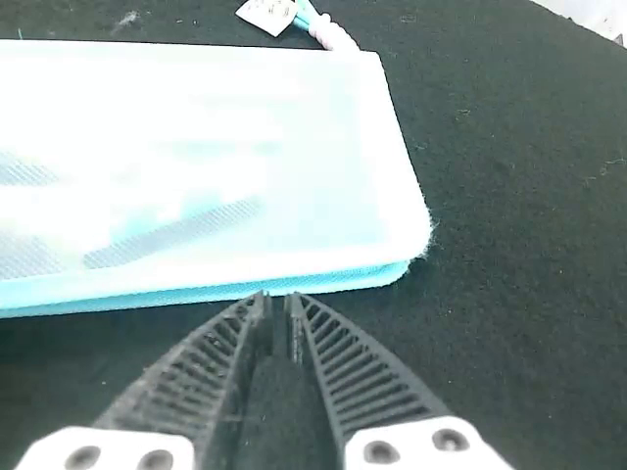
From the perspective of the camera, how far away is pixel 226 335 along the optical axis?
109mm

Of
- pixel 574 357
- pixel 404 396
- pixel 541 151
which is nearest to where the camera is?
pixel 404 396

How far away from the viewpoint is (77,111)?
0.21 metres

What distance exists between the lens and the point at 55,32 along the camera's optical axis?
23.7 centimetres

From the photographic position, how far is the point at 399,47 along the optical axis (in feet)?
0.92

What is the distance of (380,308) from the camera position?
19.9 cm

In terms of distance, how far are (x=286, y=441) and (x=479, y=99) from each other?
0.732 feet

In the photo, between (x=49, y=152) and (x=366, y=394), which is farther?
(x=49, y=152)

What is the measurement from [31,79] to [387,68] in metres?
0.19

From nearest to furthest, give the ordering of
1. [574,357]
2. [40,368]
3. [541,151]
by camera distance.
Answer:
[40,368] → [574,357] → [541,151]

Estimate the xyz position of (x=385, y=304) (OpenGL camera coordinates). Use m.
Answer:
(0.035, -0.033, -0.200)

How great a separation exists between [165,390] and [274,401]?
90 millimetres

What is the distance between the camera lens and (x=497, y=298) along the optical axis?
0.21 meters

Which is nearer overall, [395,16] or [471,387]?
[471,387]

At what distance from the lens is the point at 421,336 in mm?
197

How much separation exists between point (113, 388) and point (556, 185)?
0.809 ft

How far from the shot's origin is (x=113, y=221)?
0.624 ft

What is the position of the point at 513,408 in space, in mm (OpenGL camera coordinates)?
(88, -76, -190)

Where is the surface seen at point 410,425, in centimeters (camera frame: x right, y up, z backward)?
(1.9, -3.5, -8.0)

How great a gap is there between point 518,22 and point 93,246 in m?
0.32

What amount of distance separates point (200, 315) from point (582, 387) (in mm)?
173

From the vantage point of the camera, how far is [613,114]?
29.5 centimetres
